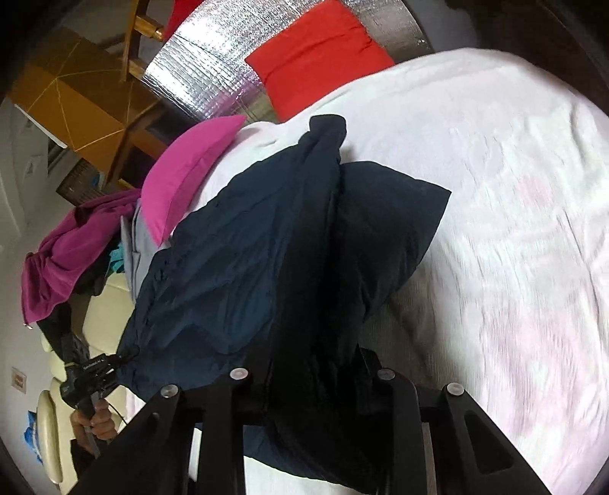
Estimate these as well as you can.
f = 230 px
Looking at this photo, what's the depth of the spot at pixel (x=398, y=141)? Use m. 0.226 metres
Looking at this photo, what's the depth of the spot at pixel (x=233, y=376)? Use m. 0.077 metres
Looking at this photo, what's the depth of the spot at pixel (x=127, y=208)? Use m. 0.708 metres
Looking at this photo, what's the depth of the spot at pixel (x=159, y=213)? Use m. 0.492 metres
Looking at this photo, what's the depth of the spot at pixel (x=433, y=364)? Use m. 0.114 metres
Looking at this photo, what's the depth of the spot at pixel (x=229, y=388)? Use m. 0.070 metres
